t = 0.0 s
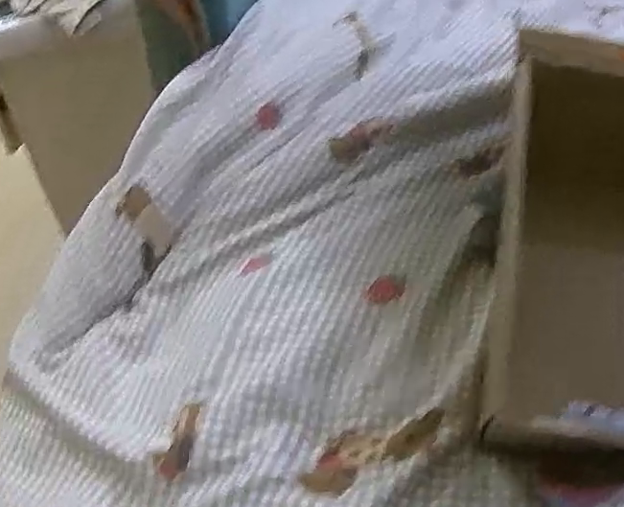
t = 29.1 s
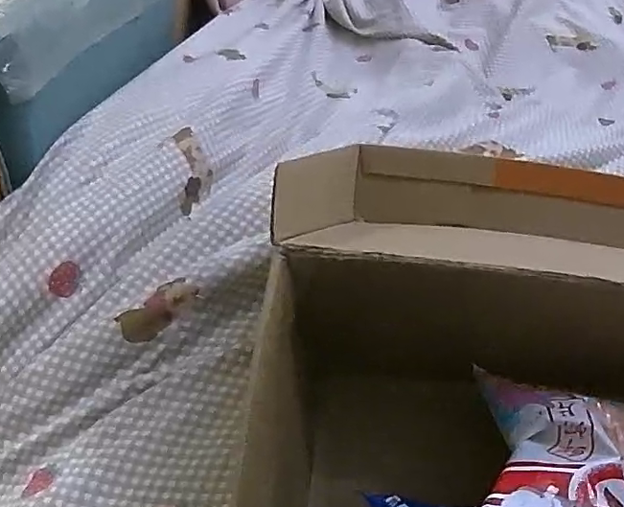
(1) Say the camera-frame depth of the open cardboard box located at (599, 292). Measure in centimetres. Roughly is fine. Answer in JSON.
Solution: {"result_cm": 18}
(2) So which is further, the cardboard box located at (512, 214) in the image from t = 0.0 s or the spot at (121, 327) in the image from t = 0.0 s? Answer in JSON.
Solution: {"result": "spot at (121, 327) in the image from t = 0.0 s"}
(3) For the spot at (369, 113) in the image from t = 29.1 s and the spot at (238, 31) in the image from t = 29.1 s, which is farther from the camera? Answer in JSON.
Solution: {"result": "spot at (238, 31) in the image from t = 29.1 s"}
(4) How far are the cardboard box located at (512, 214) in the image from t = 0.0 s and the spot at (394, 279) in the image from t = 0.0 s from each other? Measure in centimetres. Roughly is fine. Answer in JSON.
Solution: {"result_cm": 13}
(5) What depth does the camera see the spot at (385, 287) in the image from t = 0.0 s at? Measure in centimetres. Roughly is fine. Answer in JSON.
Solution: {"result_cm": 36}
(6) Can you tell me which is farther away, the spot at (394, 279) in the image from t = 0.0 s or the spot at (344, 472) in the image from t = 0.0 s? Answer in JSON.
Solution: {"result": "spot at (394, 279) in the image from t = 0.0 s"}
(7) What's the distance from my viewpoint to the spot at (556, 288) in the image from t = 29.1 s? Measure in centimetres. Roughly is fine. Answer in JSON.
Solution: {"result_cm": 18}
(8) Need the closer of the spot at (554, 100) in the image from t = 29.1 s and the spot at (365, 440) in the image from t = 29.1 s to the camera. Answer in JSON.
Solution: {"result": "spot at (365, 440) in the image from t = 29.1 s"}
